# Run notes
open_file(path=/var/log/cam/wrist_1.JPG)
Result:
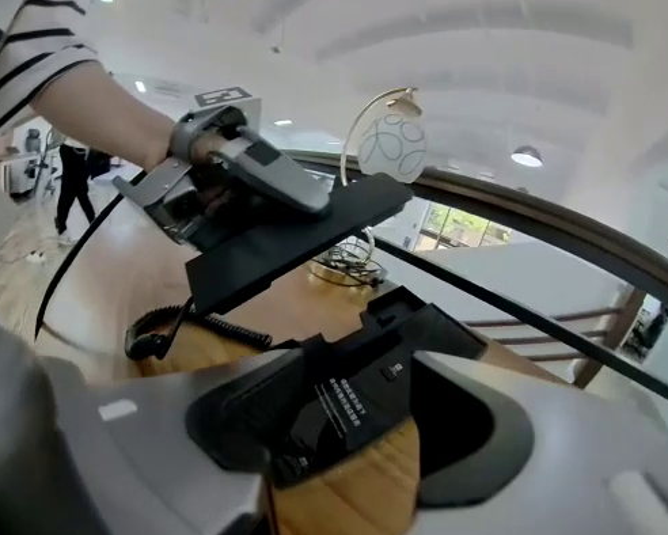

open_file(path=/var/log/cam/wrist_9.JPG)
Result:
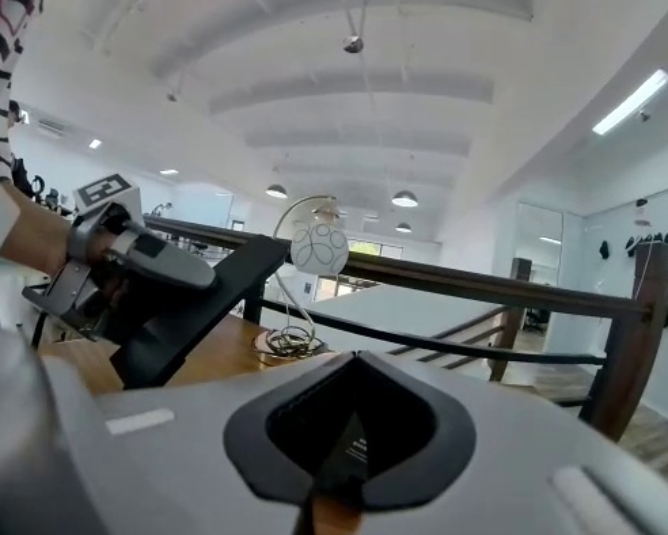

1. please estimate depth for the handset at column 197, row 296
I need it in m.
about 0.16 m
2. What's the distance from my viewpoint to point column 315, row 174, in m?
about 5.86 m
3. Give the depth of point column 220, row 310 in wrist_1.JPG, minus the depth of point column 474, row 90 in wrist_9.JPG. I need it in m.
-2.00 m
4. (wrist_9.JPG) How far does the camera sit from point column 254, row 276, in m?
about 0.18 m
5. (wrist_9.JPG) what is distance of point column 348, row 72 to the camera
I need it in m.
about 2.57 m
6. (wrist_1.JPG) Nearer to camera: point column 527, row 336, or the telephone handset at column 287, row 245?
the telephone handset at column 287, row 245
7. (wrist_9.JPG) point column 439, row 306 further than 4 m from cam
no
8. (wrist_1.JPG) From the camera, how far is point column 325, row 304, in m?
about 0.38 m
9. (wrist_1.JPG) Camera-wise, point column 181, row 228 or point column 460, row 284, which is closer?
point column 181, row 228
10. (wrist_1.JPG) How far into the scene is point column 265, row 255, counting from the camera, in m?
about 0.14 m
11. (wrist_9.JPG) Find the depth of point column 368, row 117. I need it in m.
about 3.47 m
